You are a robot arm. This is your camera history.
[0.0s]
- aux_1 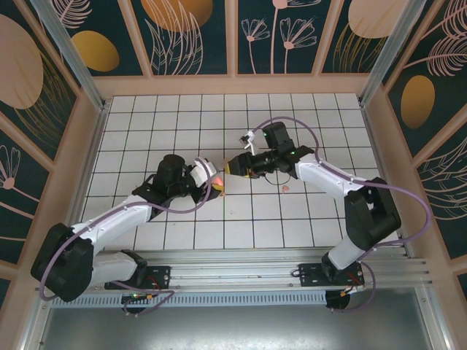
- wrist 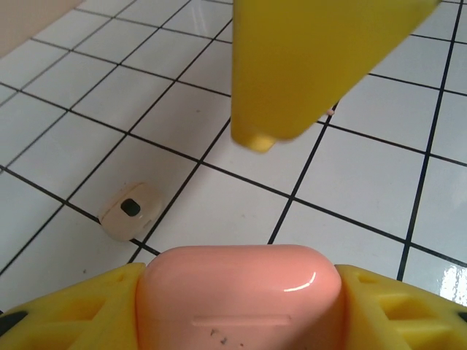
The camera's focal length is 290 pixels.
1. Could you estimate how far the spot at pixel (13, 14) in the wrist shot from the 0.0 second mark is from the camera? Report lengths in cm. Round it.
45 cm
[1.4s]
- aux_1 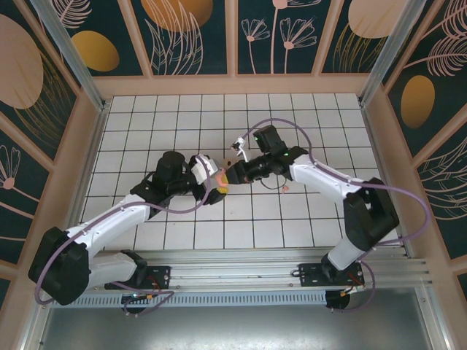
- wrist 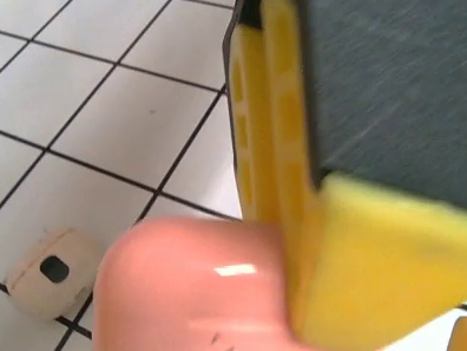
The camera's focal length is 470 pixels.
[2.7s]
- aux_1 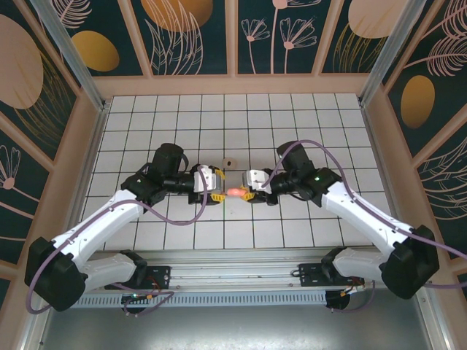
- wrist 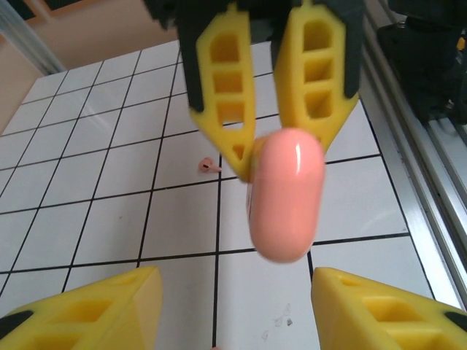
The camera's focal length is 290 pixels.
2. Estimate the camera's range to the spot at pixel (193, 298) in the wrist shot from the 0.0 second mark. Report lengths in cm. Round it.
7 cm
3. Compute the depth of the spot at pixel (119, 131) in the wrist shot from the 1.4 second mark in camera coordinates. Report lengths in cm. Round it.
35 cm
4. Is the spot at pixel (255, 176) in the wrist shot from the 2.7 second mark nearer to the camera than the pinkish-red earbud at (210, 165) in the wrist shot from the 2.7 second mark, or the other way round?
the spot at pixel (255, 176) in the wrist shot from the 2.7 second mark
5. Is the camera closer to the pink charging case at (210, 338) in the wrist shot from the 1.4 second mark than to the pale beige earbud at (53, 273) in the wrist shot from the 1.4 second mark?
yes
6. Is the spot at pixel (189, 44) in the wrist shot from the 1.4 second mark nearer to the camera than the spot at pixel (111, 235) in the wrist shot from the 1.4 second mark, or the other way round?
the spot at pixel (111, 235) in the wrist shot from the 1.4 second mark
